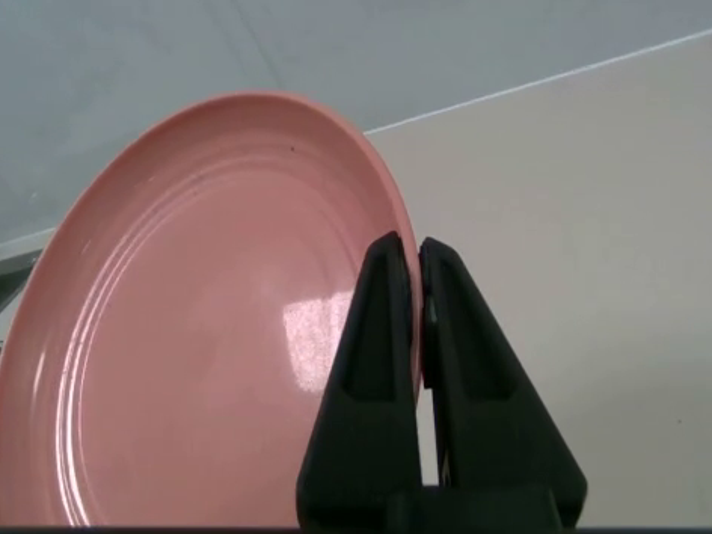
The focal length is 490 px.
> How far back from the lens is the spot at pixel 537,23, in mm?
587 millimetres
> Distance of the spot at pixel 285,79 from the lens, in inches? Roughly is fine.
29 inches
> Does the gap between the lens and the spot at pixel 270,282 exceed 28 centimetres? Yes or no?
no
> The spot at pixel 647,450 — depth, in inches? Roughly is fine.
11 inches
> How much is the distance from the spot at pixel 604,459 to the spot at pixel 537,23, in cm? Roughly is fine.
52 centimetres
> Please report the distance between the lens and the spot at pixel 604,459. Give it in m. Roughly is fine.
0.28 metres
